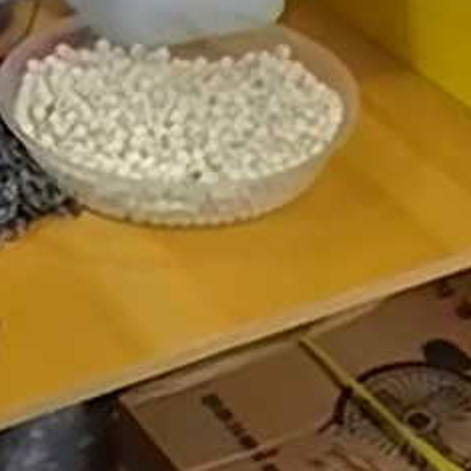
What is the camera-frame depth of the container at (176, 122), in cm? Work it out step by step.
Opposite edges: (0, 104), (357, 113)
Physical size parallel to the image plane ≈ 24.9 cm
Size in the image = √((357 − 0)² + (113 − 104)²) = 357 px
Focal length ≈ 1240 px
Distance from the camera = focal length × physical size ÷ size in the image = 1240 × 24.9 ÷ 357 = 86.5 cm
